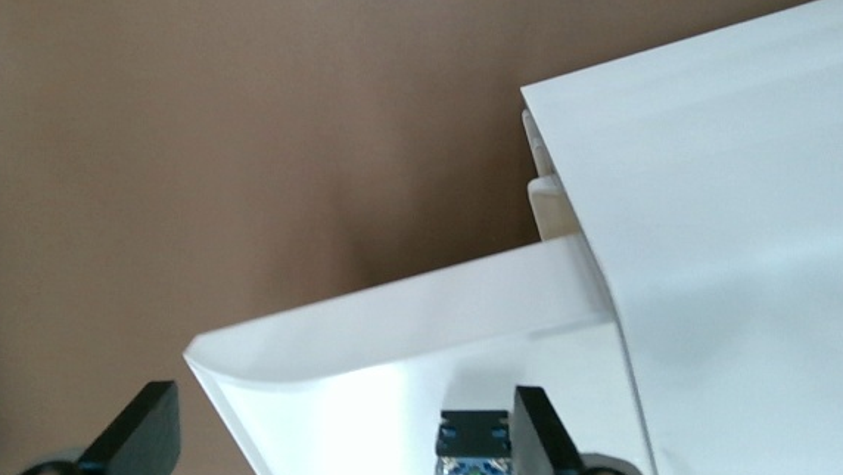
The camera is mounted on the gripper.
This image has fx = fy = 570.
[request] How far the fingers are from the button at (476, 469)? (Unit: meters) Digits only.
[reply] 0.117
